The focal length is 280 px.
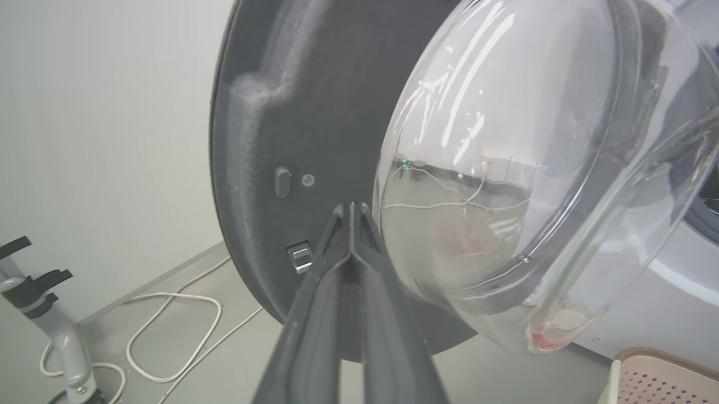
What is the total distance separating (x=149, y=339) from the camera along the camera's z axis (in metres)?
0.724

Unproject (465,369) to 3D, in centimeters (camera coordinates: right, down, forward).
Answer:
(22.7, 36.5, 56.4)

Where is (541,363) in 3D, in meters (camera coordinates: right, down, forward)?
(0.385, 0.351, 0.555)

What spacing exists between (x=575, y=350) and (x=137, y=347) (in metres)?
1.058

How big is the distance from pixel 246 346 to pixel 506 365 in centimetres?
60.1

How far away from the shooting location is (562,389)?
0.504 m

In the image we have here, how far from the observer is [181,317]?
77.7cm

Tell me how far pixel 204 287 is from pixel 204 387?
1.117ft

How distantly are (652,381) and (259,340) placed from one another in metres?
0.777

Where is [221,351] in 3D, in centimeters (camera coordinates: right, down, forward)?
(-33.9, 39.1, 67.5)

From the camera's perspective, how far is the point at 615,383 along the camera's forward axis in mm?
362

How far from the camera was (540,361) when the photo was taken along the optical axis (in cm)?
55.7

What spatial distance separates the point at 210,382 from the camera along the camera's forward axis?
610 millimetres

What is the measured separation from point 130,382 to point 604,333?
40.36 inches

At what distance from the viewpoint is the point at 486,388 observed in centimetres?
52.7

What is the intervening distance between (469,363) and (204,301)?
746 millimetres

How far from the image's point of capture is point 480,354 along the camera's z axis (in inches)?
23.15

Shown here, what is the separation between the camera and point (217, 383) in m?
0.606
